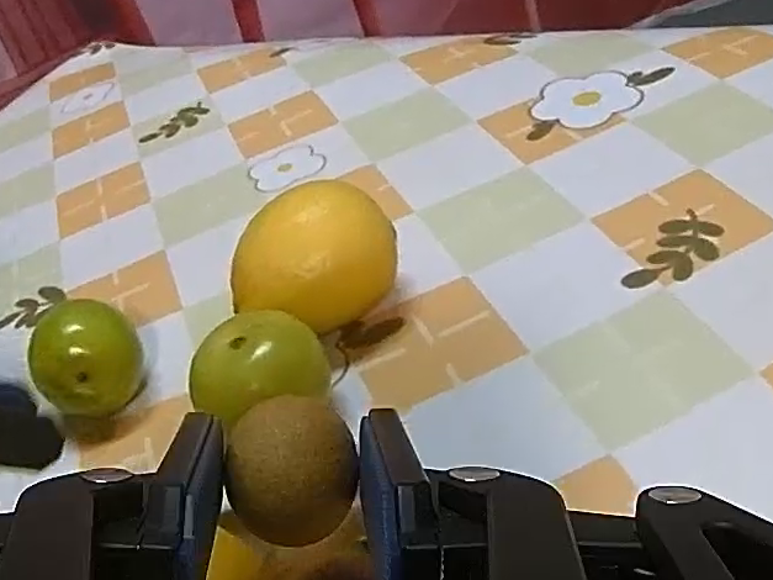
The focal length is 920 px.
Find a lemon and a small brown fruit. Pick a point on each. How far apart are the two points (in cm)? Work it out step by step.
Lemon: at (316, 254), depth ≈ 32.5 cm
Small brown fruit: at (287, 455), depth ≈ 13.0 cm
Difference in the image plane ≈ 2.3 cm
Depth difference = 32.5 − 13.0 = 19.5 cm
Total distance = √(difference in the image plane² + depth difference²) = √(2.3² + 19.5²) = 19.6 cm
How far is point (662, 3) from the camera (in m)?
1.063
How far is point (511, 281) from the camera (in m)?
0.341
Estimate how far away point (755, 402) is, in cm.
25.1
